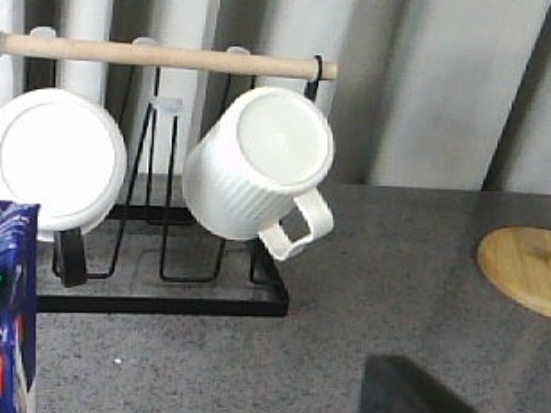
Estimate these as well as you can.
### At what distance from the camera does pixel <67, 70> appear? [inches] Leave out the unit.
28

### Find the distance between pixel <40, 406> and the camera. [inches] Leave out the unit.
21

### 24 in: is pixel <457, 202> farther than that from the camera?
yes

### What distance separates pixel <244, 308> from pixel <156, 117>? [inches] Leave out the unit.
6

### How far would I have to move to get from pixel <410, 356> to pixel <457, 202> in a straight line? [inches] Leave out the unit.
10

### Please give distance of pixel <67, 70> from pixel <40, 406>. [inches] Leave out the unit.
12

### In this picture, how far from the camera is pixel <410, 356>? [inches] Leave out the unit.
26

